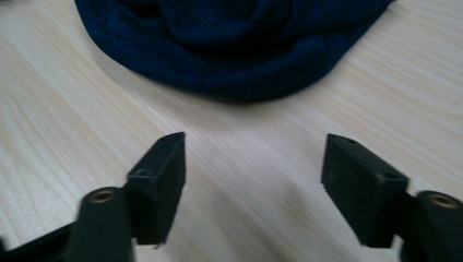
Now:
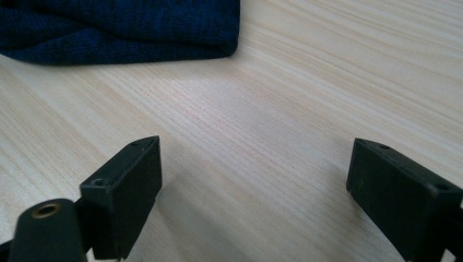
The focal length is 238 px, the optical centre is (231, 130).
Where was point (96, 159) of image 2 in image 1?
hidden
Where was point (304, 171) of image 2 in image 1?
[332, 225]
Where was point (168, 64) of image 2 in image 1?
[208, 104]
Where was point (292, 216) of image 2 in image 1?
out of view
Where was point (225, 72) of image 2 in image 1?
[262, 117]
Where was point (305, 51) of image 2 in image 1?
[338, 101]
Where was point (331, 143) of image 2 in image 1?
hidden
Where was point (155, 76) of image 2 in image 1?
[196, 116]
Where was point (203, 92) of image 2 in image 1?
[241, 136]
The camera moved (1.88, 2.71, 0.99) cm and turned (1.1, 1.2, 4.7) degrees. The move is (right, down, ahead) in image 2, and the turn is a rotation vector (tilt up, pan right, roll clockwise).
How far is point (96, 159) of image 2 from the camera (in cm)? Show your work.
In image 1: hidden, so can't triangulate
Estimated depth ≈ 11.6 cm
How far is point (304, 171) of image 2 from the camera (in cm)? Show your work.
In image 1: (332, 225)
Lens distortion: small
Corrected for the turn = (332, 225) rotated by (-1.1, -1.2, -4.7) degrees = (334, 221)
Parallax in y = 221 - 171 = 50 px
Pixels from centre = 221 - 130 = 91 px
Depth = (focal length × move down - pixels from centre × move ahead) / parallax = (238 × 2.71 - 91 × 0.99) / 50 = (644.98 - 90.09) / 50 = 554.89 / 50 = 11.1 cm
